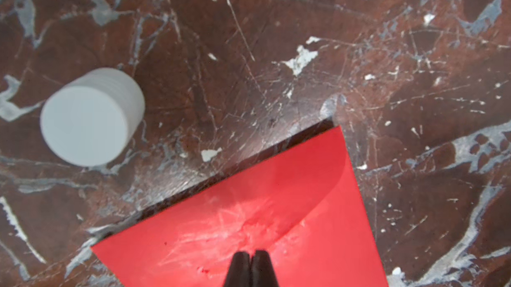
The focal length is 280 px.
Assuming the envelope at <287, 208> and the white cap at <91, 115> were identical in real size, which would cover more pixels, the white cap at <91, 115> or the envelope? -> the white cap
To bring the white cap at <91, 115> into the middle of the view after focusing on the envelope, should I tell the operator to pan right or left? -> left
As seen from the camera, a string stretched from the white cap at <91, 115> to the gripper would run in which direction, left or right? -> right
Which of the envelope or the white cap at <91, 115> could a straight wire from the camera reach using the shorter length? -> the white cap
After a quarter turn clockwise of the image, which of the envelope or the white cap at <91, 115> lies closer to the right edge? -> the white cap
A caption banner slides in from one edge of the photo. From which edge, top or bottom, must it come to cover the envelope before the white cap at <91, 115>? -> bottom
